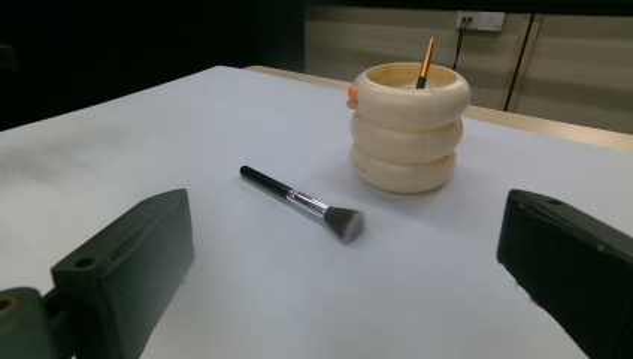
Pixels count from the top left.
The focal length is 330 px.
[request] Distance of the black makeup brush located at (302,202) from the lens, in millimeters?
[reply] 286 millimeters
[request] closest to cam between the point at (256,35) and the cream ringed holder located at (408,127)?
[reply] the cream ringed holder located at (408,127)
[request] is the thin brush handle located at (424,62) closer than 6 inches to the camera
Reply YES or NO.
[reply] NO
